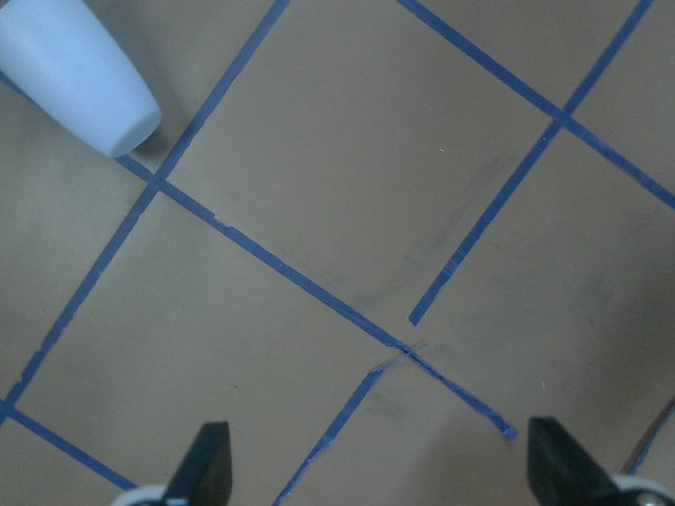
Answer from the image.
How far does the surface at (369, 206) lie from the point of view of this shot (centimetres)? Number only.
42
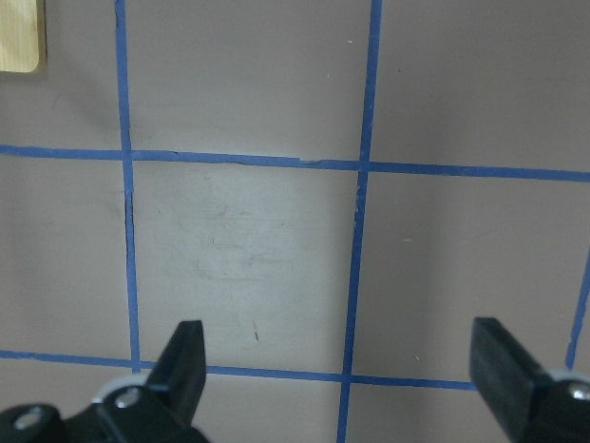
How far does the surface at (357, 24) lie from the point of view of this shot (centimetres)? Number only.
41
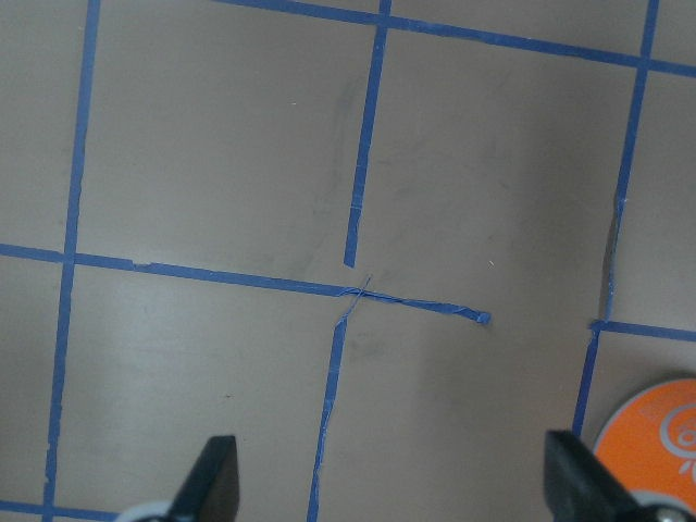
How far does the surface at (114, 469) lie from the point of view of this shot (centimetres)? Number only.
47
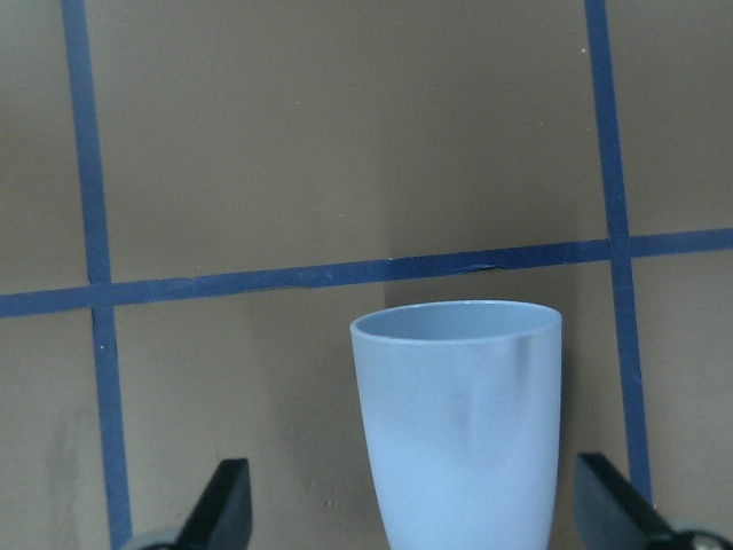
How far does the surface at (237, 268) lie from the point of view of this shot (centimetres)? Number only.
24
